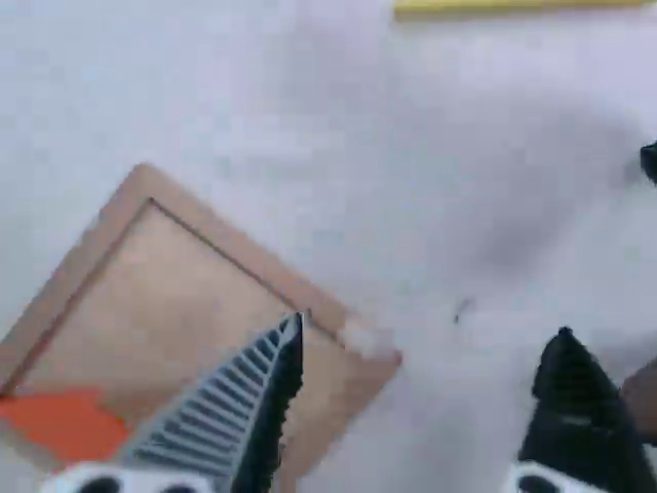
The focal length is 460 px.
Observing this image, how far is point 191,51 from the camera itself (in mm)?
171

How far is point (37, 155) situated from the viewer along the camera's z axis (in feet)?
0.57

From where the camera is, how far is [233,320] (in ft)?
0.59

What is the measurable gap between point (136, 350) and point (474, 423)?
136 millimetres

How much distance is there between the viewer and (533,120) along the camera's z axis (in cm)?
17.3

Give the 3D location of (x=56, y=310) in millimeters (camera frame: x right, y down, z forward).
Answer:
(-102, 24, 175)

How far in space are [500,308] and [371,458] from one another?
78 millimetres

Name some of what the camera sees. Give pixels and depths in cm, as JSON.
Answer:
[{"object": "wooden tray", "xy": [155, 298], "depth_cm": 17.8}]

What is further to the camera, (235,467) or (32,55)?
(32,55)

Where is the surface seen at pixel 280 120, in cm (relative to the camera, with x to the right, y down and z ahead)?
(-1.8, -4.7, 17.3)

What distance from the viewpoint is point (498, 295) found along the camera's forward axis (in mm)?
179

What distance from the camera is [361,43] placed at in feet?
0.56

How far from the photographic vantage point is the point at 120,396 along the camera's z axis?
0.594 feet

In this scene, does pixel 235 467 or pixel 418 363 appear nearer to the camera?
pixel 235 467

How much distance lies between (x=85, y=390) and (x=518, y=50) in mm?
208

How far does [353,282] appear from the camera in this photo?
0.586 ft

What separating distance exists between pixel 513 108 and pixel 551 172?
0.091ft
